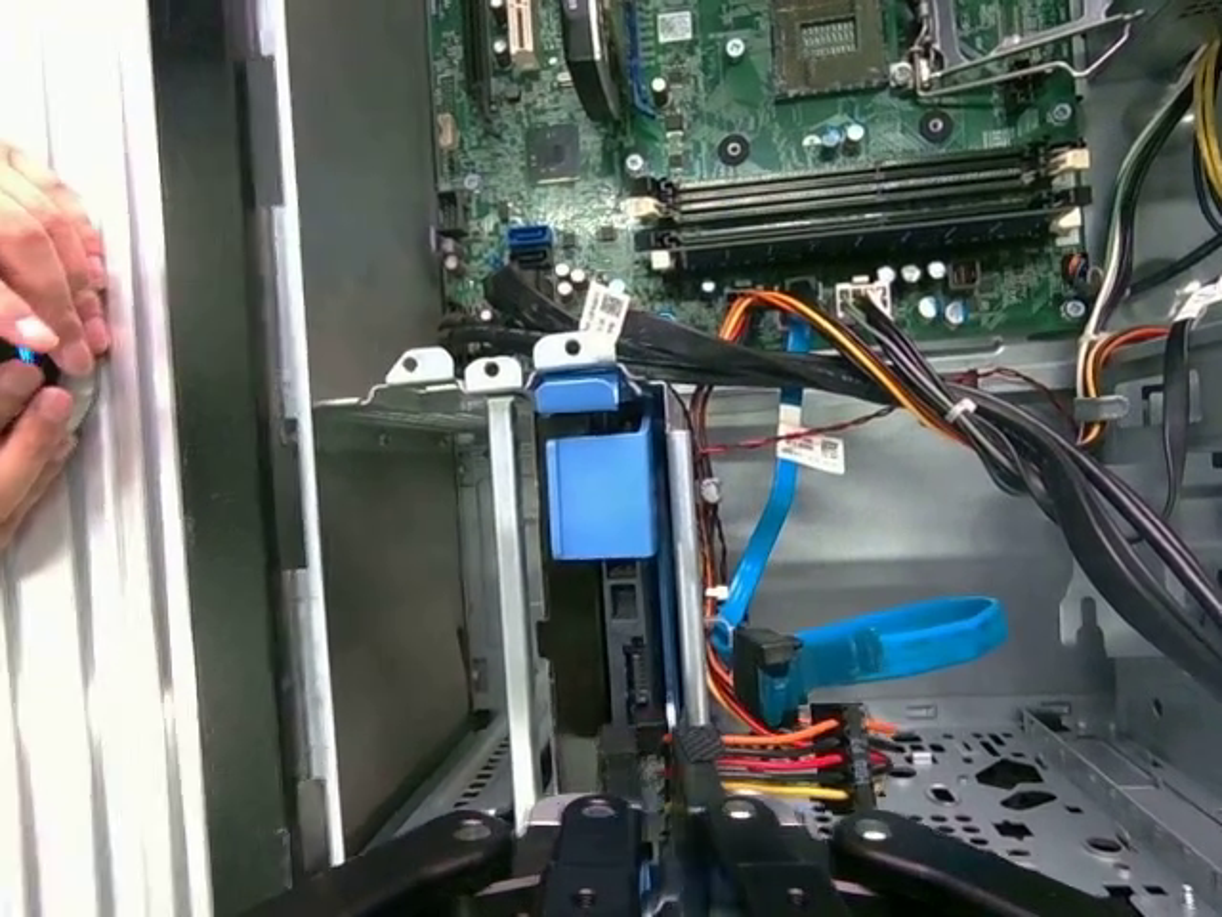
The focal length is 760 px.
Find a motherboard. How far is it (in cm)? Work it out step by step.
Pixel: (684, 153)
Edge pixels: (440, 170), (1085, 170)
Apparent span = 1085 − 440 = 645 px
Actual span ≈ 24.1 cm
Distance from the camera = focal length × actual span ÷ apparent span = 760 × 24.1 ÷ 645 = 28.4 cm
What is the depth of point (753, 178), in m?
0.290
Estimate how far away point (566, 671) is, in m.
0.167
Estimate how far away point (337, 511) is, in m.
0.209
